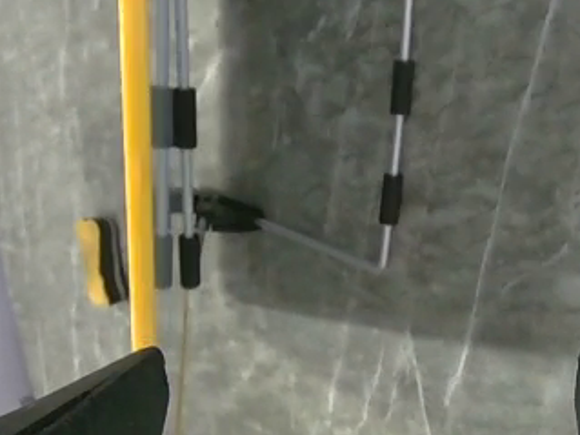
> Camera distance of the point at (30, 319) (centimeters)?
Approximately 80.2 centimeters.
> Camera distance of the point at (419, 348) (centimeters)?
Approximately 38.0 centimeters.
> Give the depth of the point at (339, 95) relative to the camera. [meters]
Approximately 0.392 meters.
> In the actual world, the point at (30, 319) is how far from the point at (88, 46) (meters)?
Approximately 0.346 meters.
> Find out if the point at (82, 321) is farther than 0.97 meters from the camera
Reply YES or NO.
NO.
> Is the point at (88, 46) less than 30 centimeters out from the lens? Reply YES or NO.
NO.
